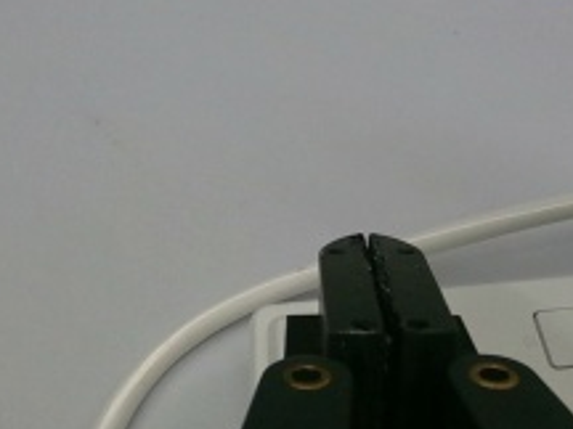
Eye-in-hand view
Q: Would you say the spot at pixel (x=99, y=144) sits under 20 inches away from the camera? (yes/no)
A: Yes
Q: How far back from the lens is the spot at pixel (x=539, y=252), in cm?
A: 16.1 centimeters
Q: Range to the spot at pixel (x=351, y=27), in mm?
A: 244 millimeters
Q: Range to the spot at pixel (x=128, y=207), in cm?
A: 19.0 centimeters
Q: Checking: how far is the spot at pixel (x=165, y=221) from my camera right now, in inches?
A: 7.3 inches
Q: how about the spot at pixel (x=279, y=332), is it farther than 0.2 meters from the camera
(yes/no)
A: No
